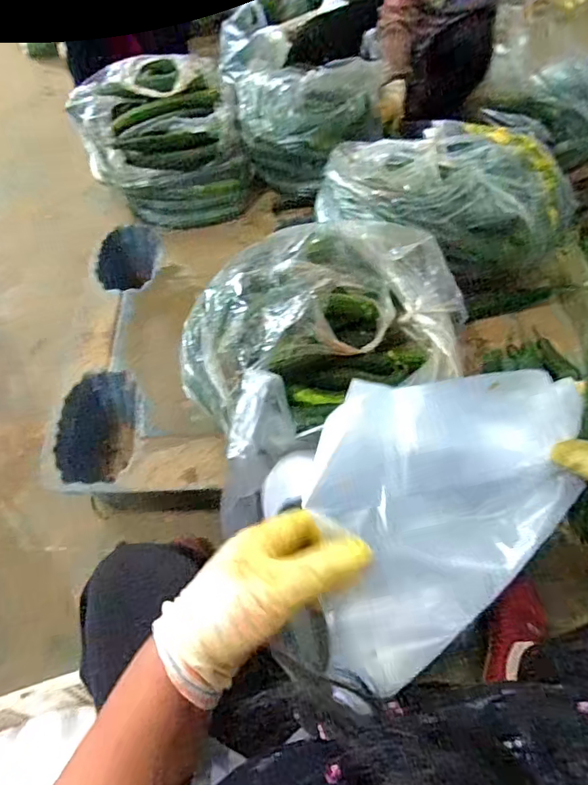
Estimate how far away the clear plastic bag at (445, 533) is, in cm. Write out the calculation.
Endpoints: (387, 386), (387, 698)
Actual span ≈ 20.5 cm
Span in the image = 698 - 386 = 312 px
Focal length ≈ 490 px
Distance = focal length × actual span / span in the image = 490 × 20.5 / 312 = 32.2 cm
